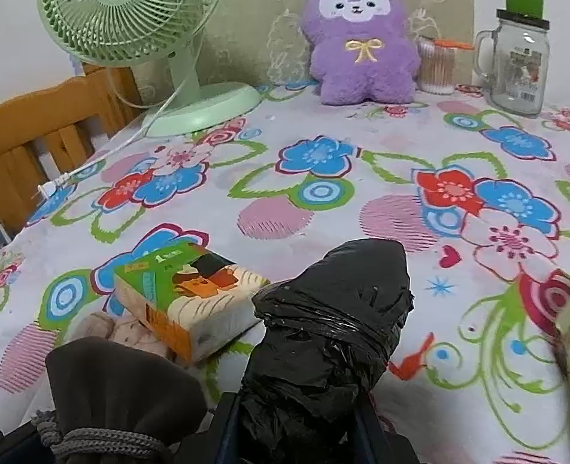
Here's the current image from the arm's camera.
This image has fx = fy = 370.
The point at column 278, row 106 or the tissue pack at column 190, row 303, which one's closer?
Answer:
The tissue pack at column 190, row 303, by the look of it.
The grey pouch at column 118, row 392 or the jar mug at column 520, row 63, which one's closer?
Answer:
The grey pouch, by the look of it.
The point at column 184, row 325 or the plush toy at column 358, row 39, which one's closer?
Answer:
The point at column 184, row 325, by the look of it.
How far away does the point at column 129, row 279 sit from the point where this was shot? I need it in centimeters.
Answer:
Estimated at 17.8cm.
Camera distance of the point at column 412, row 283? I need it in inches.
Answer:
7.6in from the camera.
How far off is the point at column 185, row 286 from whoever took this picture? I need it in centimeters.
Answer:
17.1cm or so.
